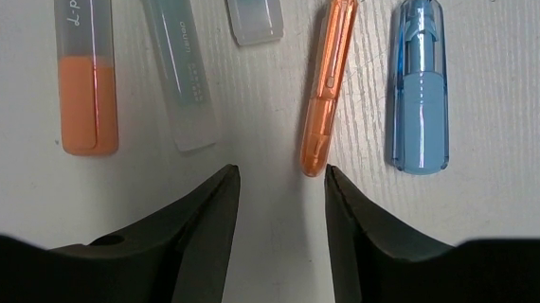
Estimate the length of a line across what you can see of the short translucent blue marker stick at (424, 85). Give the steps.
Actual span ≈ 2.4 cm
Edges: (395, 85), (446, 85)
Span in the image = 446 − 395 = 51 px
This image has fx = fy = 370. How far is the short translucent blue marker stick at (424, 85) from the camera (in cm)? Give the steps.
Depth = focal length × actual span ÷ span in the image = 370 × 2.4 ÷ 51 = 17.4 cm
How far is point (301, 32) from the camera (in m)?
0.181
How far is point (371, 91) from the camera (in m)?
0.185
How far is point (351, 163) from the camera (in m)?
0.188
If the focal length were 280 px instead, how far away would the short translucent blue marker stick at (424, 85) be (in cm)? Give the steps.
Depth = focal length × actual span ÷ span in the image = 280 × 2.4 ÷ 51 = 13.2 cm
